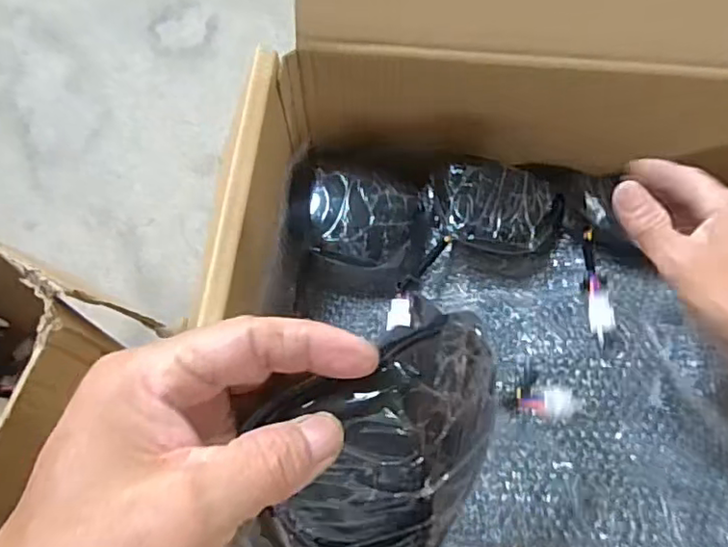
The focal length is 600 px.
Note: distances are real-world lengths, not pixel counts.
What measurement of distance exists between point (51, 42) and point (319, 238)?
75.4 centimetres

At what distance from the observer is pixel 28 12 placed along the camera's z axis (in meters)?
1.062

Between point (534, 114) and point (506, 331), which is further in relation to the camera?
point (534, 114)

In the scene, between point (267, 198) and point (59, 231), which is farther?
point (59, 231)

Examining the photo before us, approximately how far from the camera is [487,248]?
0.561 meters

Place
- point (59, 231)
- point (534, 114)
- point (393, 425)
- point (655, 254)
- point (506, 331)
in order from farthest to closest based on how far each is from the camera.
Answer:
1. point (59, 231)
2. point (534, 114)
3. point (506, 331)
4. point (655, 254)
5. point (393, 425)

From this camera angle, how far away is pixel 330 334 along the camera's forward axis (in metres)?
0.210

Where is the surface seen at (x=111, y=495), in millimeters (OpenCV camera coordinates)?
(-73, 64, 174)

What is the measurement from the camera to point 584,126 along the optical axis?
0.610m

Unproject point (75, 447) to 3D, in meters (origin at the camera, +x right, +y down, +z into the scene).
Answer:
(-0.087, 0.053, 0.183)

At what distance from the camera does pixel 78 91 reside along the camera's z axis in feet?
3.203

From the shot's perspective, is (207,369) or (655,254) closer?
(207,369)

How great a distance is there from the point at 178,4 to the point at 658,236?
979mm

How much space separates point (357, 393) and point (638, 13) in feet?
1.553

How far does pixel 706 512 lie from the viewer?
0.484m

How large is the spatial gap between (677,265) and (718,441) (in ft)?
0.740

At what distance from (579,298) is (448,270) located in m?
0.126

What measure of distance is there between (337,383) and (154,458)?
0.069m

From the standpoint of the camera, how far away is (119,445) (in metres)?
0.184

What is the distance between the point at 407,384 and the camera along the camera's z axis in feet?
0.749

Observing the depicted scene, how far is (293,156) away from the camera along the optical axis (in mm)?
595

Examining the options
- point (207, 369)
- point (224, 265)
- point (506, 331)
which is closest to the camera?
point (207, 369)

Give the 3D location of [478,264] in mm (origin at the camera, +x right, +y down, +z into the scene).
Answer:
(113, -9, 599)
